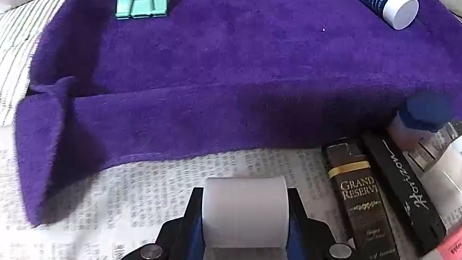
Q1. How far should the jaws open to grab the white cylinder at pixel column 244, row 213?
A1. Roughly 3.0cm

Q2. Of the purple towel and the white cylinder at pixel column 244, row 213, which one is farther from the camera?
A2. The purple towel

